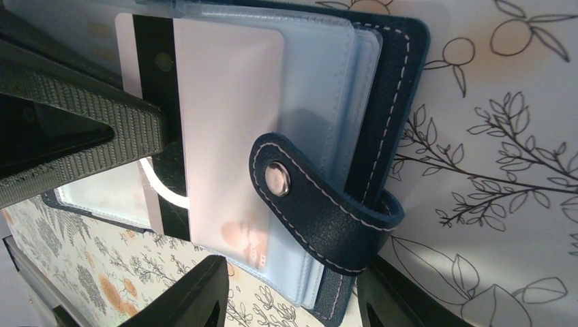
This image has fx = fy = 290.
What's the distance between the surface at (x=339, y=13) and the surface at (x=189, y=147)?
It's about 6.3cm.

Depth to the surface at (x=293, y=113), please.
Its depth is about 7.8cm.

So how far away from us is the surface at (x=291, y=293) in this picture?
10.3cm from the camera.

What's the spatial distance between the surface at (x=434, y=147) and the surface at (x=358, y=239)?
Around 3.0cm.

The surface at (x=434, y=147): more than 10cm from the lens or not?
Nope.

Please give distance of the surface at (x=291, y=293) from the surface at (x=293, y=113).
Just about 6.4cm.

How far away from the viewer does the surface at (x=339, y=13) sit?
I'd estimate 7.2cm.

